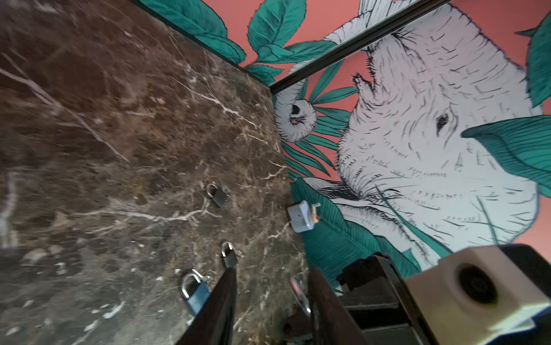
1. Suppose the small blue padlock near (196,291) is slid to the left in the camera's view while the gripper stays still. Relative to the gripper, is the small blue padlock near (196,291) moving away from it or toward it?
Away from it.
2. If you crop this photo from the bottom edge upward, is the black padlock near (215,192) the last of the two to be cut away, compared with the small blue padlock near (196,291)?
Yes.
